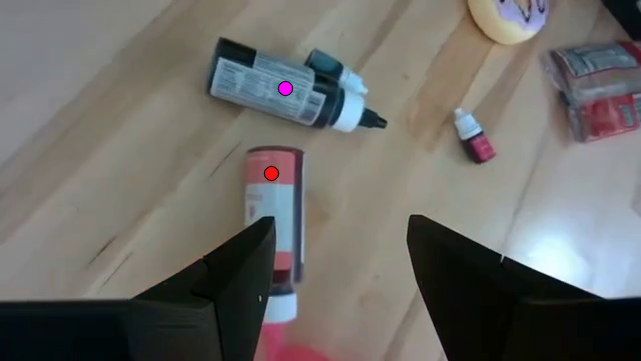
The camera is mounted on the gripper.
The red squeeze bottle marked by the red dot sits 7 inches from the camera.
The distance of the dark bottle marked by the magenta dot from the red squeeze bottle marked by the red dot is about 2 inches.
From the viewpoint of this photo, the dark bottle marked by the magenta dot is 8 inches away.
